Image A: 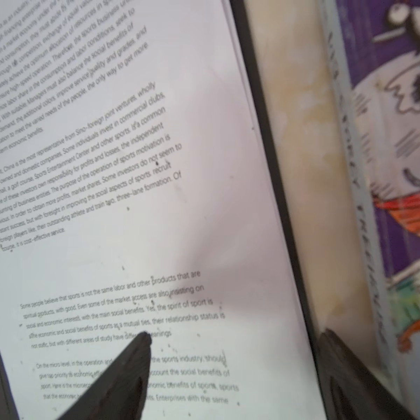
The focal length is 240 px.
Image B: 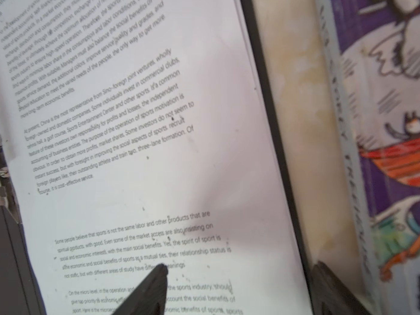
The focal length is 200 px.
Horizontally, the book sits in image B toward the left.
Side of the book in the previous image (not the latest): left.
